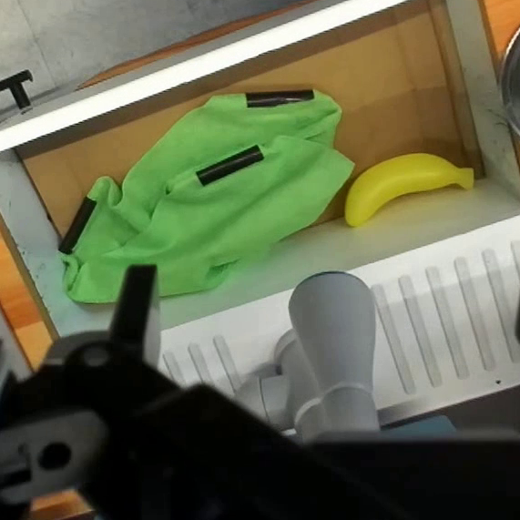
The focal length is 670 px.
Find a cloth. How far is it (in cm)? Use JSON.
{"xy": [182, 224], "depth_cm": 51.9}
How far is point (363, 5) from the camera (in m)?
0.404
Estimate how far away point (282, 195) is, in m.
0.478
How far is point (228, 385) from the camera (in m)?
0.475
